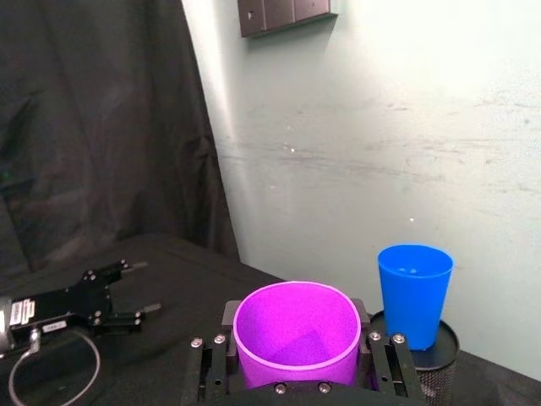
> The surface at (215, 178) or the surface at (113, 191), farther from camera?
surface at (215, 178)
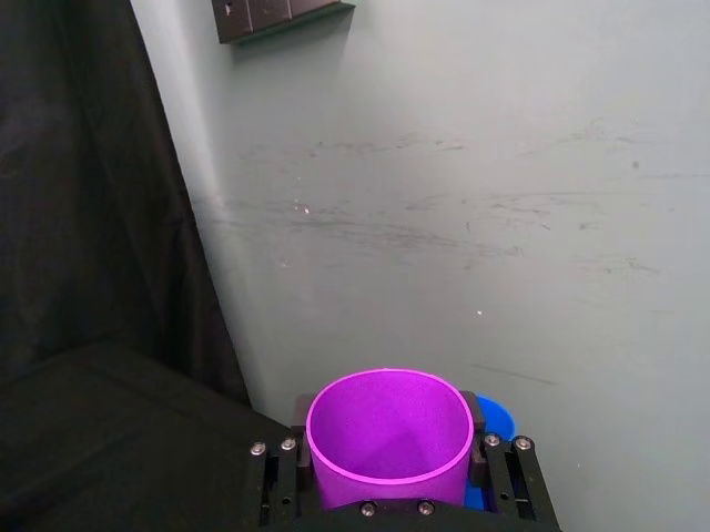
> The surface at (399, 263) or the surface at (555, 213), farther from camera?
surface at (399, 263)
